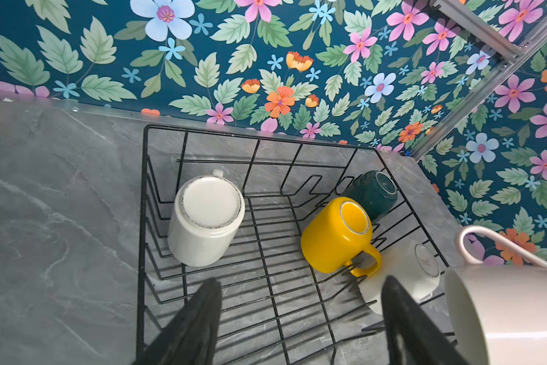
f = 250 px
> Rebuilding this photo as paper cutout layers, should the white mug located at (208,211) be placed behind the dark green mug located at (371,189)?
No
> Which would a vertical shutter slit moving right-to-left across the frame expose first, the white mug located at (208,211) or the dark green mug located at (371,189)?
The dark green mug
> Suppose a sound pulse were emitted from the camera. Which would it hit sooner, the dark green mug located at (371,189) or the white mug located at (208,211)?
The white mug
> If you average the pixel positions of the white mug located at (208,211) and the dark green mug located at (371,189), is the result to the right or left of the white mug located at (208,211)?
Right
